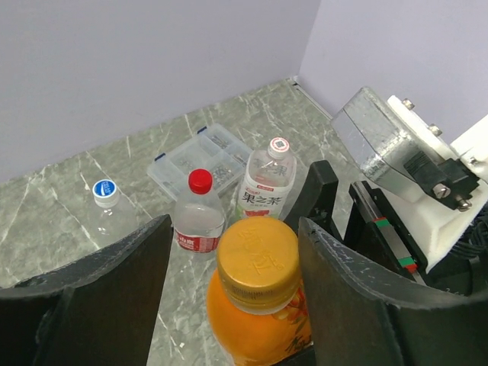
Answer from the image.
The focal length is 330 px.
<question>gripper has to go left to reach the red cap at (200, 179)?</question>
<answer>Yes</answer>
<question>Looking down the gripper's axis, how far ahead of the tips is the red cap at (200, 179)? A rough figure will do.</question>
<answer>It's 20 centimetres.</answer>
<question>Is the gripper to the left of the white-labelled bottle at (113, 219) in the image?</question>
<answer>No</answer>
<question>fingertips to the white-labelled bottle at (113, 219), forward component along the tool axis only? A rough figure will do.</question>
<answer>17 centimetres.</answer>
